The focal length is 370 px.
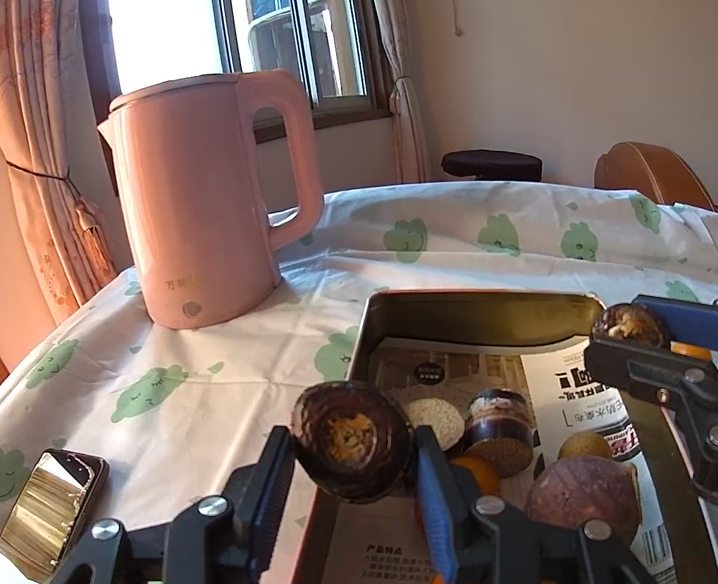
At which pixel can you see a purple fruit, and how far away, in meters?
(583,500), 0.091 meters

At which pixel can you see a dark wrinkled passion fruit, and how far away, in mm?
[350, 443], 101 mm

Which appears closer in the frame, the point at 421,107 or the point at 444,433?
the point at 444,433

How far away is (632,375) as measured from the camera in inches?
3.73

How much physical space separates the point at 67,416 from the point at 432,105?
262.0cm

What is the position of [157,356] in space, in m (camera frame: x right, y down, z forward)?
(-0.168, 0.049, 0.272)

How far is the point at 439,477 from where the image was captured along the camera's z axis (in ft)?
0.275

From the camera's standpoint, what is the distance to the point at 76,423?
20.4cm

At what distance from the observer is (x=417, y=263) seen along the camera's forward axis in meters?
0.345

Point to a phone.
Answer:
(40, 525)

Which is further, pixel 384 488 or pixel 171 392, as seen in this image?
pixel 171 392

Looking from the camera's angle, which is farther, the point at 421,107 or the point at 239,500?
the point at 421,107

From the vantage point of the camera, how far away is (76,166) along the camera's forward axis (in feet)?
2.202

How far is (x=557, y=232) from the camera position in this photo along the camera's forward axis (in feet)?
1.141

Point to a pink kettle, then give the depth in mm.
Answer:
[209,202], 278 mm

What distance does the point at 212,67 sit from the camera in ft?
3.711

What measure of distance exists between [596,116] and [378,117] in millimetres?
1413

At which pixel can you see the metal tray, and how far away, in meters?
[483,307], 0.222 meters

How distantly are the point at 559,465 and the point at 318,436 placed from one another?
90 mm

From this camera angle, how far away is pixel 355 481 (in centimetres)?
9.6

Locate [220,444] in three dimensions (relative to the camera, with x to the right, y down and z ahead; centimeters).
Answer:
(-7.9, 8.5, 18.6)

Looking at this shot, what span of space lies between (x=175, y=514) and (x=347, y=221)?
0.316 m
